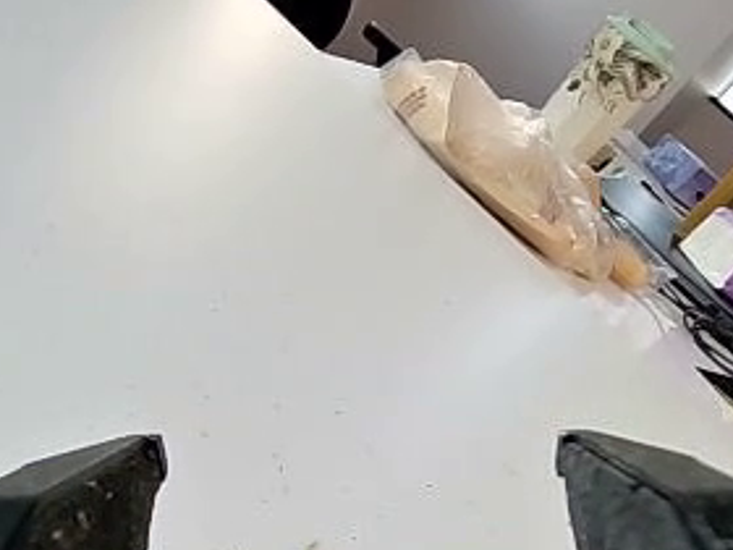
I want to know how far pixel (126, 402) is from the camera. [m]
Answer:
Approximately 0.179m.
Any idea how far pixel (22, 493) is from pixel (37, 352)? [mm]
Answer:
112mm or so.
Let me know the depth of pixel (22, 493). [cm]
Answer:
It's roughly 7.1cm from the lens.
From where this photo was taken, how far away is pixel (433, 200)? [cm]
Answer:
The depth is 48.2cm.
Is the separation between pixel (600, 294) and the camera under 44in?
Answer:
Yes
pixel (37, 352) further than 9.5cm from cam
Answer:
Yes
